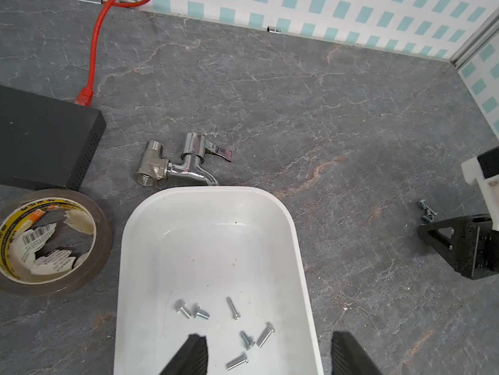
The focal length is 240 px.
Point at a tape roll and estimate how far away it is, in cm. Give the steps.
Position in the image: (10, 234)
Endpoints: (45, 189), (45, 295)
Size in the image = 295 - 189 = 106 px
Actual size ≈ 9.8 cm
Distance from the camera = focal length * actual size / size in the image = 240 * 9.8 / 106 = 22.2 cm
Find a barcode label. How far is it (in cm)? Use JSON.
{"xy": [39, 231], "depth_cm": 24.1}
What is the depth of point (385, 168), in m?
0.426
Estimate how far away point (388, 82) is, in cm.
53.3
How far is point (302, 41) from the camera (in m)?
0.503
